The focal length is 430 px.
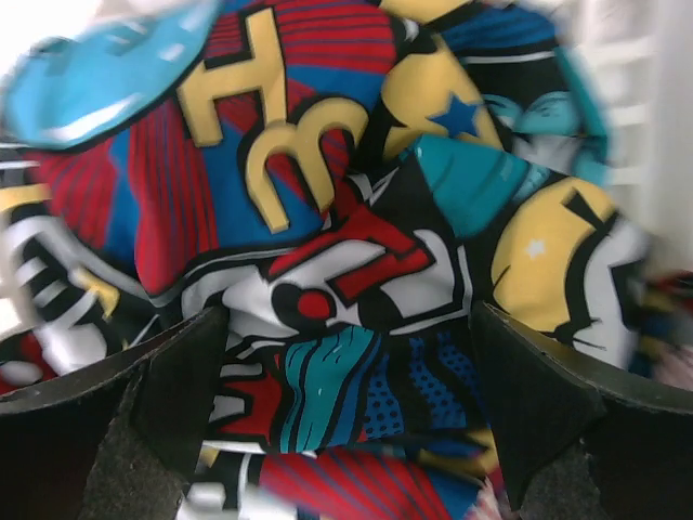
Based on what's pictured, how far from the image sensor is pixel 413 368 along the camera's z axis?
0.14m

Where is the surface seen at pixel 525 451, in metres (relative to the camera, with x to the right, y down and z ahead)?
(0.042, 0.046, 0.103)

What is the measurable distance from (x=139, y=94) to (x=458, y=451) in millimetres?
147

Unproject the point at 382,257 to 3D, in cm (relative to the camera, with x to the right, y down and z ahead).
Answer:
(0.9, -0.1, 13.3)

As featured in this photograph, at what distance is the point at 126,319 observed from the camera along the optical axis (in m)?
0.13

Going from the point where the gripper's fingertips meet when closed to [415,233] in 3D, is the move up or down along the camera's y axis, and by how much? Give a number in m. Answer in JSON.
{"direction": "up", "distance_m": 0.027}

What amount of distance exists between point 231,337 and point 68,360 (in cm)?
5.1

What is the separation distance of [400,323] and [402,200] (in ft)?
0.13

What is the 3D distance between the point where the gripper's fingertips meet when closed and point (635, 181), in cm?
12.0

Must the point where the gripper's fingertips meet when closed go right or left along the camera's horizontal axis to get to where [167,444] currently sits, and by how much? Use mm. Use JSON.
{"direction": "left", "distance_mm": 43}

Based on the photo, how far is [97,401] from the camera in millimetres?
75

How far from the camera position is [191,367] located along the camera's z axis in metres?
0.12

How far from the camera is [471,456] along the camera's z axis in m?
0.14

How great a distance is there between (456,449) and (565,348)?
5.9 cm

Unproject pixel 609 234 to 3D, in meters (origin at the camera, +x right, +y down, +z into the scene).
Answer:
(0.085, -0.009, 0.139)

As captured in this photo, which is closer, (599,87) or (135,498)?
(135,498)

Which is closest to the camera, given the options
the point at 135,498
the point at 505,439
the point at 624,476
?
the point at 624,476

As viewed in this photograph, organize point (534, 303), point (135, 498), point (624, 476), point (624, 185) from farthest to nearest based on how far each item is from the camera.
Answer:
point (624, 185) > point (534, 303) > point (135, 498) > point (624, 476)

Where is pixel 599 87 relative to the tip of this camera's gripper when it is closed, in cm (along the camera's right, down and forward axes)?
(9.3, -8.3, 0.7)

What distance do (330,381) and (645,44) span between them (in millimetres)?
160

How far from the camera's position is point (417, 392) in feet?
0.46

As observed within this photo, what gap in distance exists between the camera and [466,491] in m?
0.14

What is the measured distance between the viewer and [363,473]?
141mm

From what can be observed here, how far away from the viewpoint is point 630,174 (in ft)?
0.53

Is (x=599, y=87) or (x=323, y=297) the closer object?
(x=323, y=297)

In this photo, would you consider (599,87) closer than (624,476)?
No
